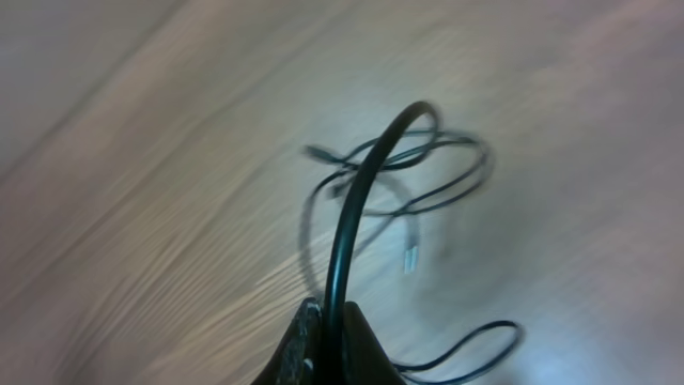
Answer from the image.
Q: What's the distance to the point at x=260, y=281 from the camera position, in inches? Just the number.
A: 17.3
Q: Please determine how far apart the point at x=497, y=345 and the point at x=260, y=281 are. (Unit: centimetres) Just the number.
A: 28.5
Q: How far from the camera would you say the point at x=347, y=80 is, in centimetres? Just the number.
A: 42.2
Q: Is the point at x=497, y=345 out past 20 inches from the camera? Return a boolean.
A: False
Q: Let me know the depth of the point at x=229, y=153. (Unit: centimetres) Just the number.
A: 45.5
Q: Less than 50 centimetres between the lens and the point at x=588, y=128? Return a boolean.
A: True
